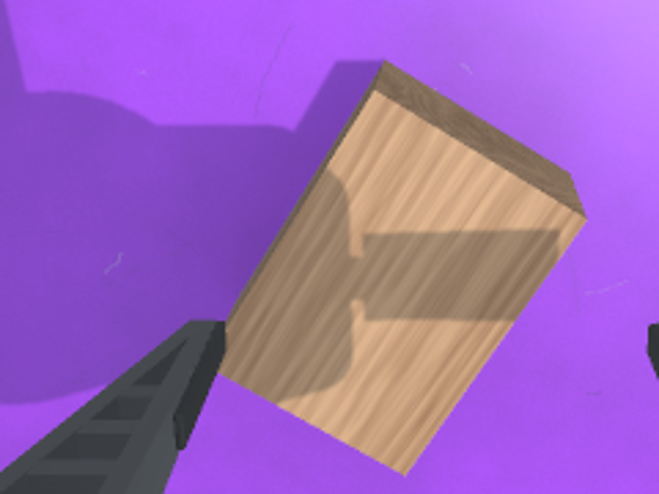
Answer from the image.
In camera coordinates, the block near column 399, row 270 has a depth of 21.6 cm.
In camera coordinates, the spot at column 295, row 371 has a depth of 22.8 cm.
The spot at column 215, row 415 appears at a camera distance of 27.4 cm.
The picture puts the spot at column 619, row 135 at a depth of 23.3 cm.
